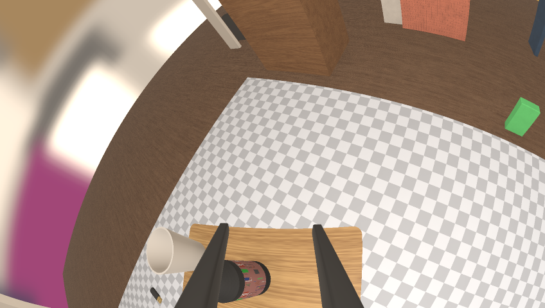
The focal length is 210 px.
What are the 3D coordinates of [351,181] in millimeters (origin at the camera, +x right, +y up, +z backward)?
(115, -41, -283)

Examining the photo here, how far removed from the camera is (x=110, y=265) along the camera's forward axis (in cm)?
171.7

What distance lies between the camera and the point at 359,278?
0.217 metres

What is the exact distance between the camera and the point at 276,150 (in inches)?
14.52

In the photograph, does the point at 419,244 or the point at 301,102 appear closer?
the point at 419,244

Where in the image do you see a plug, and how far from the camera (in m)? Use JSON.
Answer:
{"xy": [155, 295], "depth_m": 0.325}

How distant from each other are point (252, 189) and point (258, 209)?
0.130ft

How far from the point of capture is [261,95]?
456mm

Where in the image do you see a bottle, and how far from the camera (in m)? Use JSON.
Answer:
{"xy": [243, 280], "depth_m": 0.211}

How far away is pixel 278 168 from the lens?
350mm

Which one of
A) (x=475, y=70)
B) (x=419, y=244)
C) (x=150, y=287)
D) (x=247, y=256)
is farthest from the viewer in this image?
(x=475, y=70)

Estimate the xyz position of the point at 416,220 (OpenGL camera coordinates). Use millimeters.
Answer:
(190, -87, -216)

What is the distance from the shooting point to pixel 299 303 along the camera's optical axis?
232mm

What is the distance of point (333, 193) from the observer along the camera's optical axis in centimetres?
28.8

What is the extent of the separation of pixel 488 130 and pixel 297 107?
4.263 ft

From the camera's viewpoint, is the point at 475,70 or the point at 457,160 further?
the point at 475,70

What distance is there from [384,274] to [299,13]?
1316 millimetres

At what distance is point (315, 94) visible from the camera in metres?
0.389

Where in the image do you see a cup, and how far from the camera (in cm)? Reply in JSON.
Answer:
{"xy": [181, 252], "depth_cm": 27.5}

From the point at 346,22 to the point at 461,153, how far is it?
2079 millimetres
